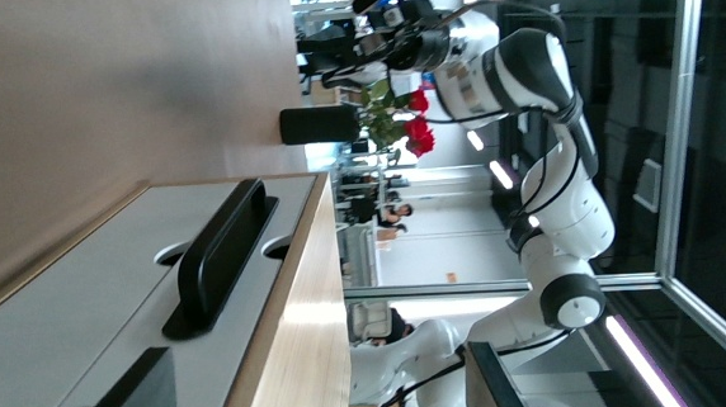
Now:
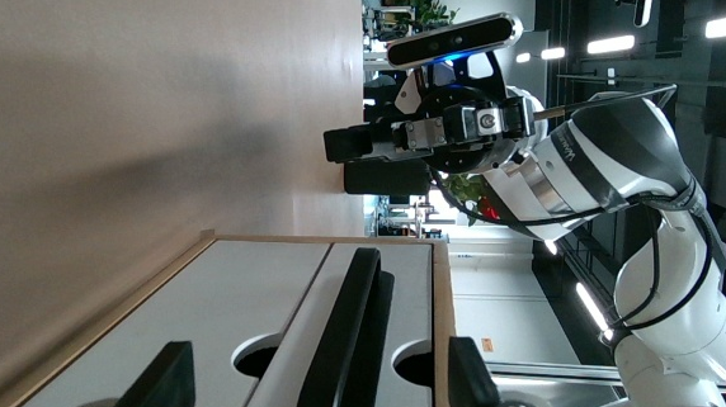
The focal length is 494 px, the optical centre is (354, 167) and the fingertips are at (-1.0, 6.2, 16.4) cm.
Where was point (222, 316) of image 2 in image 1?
[150, 234]
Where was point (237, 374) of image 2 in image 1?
[158, 266]
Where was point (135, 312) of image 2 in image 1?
[85, 240]
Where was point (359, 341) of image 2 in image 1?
[236, 234]
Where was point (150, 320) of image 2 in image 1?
[96, 243]
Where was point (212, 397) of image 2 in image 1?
[138, 278]
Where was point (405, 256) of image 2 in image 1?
[292, 185]
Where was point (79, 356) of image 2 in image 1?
[45, 269]
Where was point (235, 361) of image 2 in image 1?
[158, 260]
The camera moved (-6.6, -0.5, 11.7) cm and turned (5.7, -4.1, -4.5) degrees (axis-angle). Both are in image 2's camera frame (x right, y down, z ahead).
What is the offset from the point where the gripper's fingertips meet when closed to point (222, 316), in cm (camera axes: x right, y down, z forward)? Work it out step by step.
Same point in image 1: (150, 234)
Lens distortion: small
Without the rotation = (150, 234) rotated by (-5.7, 4.1, 4.5) degrees = (181, 268)
Parallax in y = 268 - 316 = -48 px
Pixels from centre = 268 - 167 = 101 px
Depth = (focal length * move down - pixels from centre * move ahead) / parallax = (494 * (-0.5) - 101 * 11.7) / (-48) = (-247 - 1181.7) / (-48) = -1428.7 / (-48) = 29.8 cm
Right of the camera = (x - centre x) * depth / focal length = (222 - 354) * 29.8 / 494 = -8.0 cm
Down from the camera = (y - centre y) * depth / focal length = (316 - 167) * 29.8 / 494 = 9.0 cm
Offset = (right, down, depth) - fingertips = (-8.0, 9.0, 29.8) - (-1.0, 6.2, 16.4) = (-7.0, 2.8, 13.4) cm
Between the fingers? no
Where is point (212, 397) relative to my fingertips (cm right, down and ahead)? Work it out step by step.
Same point in image 1: (138, 278)
Lens distortion: small
Without the rotation = (138, 278) rotated by (-5.7, 4.1, 4.5) degrees = (164, 311)
Parallax in y = 311 - 397 = -86 px
Pixels from centre = 311 - 167 = 144 px
Depth = (focal length * move down - pixels from centre * move ahead) / parallax = (494 * (-0.5) - 144 * 11.7) / (-86) = (-247 - 1684.8) / (-86) = -1931.8 / (-86) = 22.5 cm
Right of the camera = (x - centre x) * depth / focal length = (212 - 354) * 22.5 / 494 = -6.5 cm
Down from the camera = (y - centre y) * depth / focal length = (397 - 167) * 22.5 / 494 = 10.5 cm
Offset = (right, down, depth) - fingertips = (-6.5, 10.5, 22.5) - (-1.0, 6.2, 16.4) = (-5.5, 4.3, 6.1) cm
Between the fingers? no
